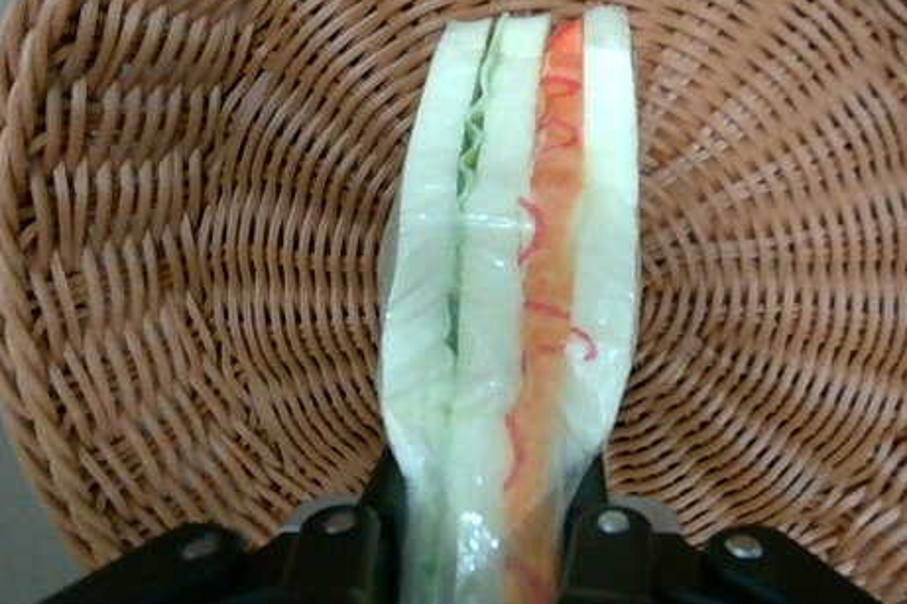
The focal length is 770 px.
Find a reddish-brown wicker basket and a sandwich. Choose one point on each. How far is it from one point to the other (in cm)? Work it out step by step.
Reddish-brown wicker basket: at (866, 189), depth ≈ 21.2 cm
Sandwich: at (514, 329), depth ≈ 14.4 cm
Gap across the image ≈ 9.9 cm
Depth gap = 21.2 - 14.4 = 6.8 cm
Straight-line distance = √(gap across the image² + depth gap²) = √(9.9² + 6.8²) = 12.0 cm
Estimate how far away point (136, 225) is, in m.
0.212
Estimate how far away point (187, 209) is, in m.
0.224
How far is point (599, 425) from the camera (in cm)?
13.9
